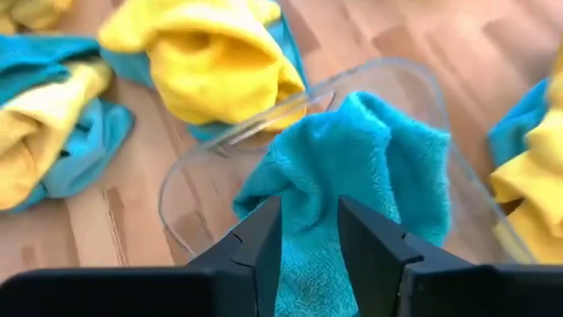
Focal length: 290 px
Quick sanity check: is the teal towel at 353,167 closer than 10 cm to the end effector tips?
Yes.

